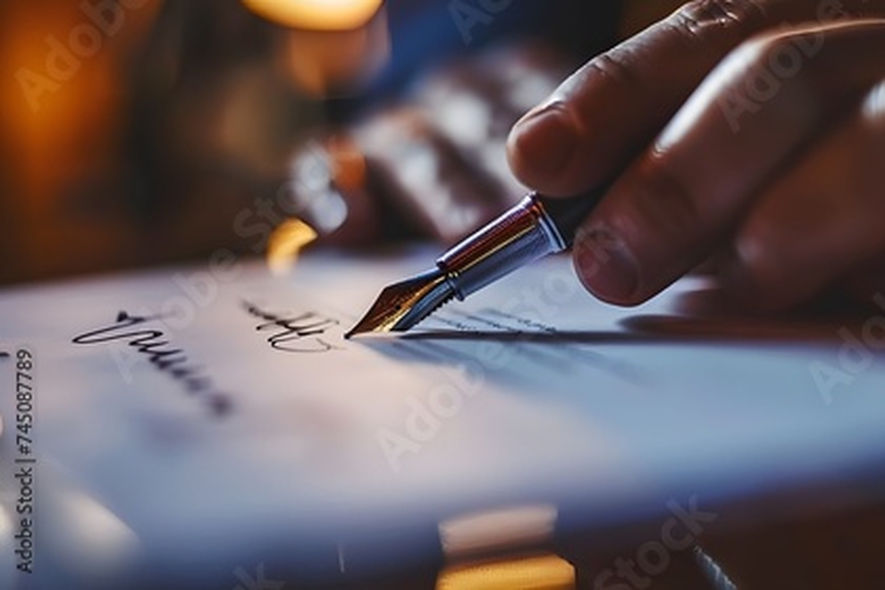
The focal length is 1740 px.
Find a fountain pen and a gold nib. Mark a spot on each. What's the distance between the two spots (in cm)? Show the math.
Fountain pen: pixel (481, 260), depth: about 29.7 cm
Gold nib: pixel (405, 304), depth: about 30.4 cm
Difference in the image plane: about 1.5 cm
Depth difference = 30.4 - 29.7 = 0.7 cm
Straight-line distance = sqrt(difference in the image plane^2 + depth difference^2) = sqrt(1.5^2 + 0.7^2) = 1.7 cm
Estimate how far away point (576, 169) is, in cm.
29.3
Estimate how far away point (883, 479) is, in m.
0.218
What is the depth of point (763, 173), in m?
0.286
